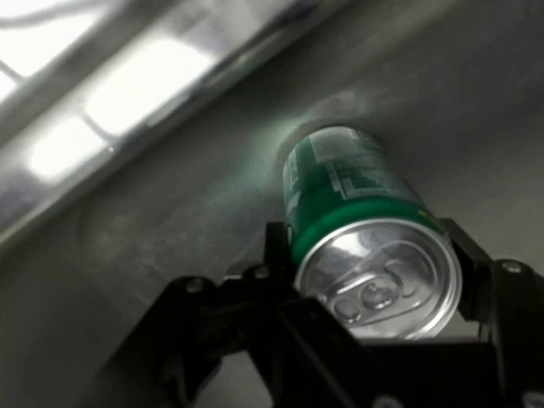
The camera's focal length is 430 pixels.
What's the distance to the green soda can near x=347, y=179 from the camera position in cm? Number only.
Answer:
15.2
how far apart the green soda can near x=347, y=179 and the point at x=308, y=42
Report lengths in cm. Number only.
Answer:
8.1
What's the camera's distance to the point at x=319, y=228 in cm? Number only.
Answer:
13.4
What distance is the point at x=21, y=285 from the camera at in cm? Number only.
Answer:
17.4
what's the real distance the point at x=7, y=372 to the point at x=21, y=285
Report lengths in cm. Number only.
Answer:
3.2
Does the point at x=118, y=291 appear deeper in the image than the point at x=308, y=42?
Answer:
yep
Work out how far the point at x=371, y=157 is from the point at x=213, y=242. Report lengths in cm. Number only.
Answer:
10.9
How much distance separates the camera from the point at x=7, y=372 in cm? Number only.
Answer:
16.2
